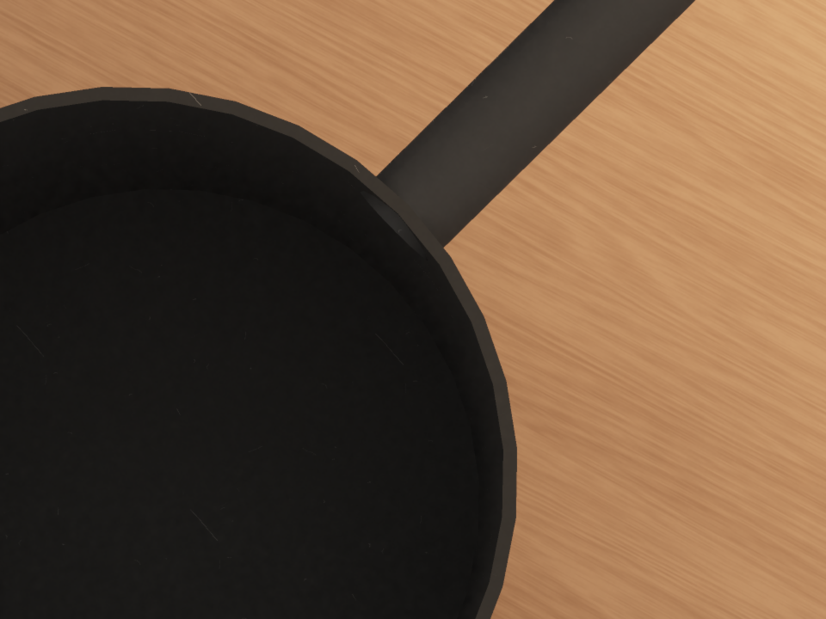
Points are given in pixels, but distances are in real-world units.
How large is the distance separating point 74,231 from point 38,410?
0.046 m

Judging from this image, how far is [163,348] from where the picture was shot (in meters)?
0.641

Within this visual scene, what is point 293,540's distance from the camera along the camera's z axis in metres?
0.634

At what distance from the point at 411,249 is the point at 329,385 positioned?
7.7cm

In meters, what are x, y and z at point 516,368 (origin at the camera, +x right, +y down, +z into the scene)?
(0.026, 0.015, 0.644)

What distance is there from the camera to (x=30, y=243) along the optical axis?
644mm

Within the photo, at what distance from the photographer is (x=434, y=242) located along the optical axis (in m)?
0.552

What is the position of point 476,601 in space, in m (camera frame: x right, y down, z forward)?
(0.014, 0.065, 0.567)

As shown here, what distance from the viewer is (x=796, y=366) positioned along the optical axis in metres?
0.645

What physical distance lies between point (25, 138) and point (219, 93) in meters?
0.089

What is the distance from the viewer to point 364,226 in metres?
0.600

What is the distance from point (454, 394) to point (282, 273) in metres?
0.053

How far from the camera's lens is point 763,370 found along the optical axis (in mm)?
645

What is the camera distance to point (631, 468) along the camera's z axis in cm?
64.1

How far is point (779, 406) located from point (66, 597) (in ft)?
0.606

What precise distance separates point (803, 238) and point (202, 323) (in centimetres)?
15.4

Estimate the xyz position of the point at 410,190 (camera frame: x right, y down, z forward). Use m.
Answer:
(0.000, -0.026, 0.554)

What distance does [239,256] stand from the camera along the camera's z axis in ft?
2.113
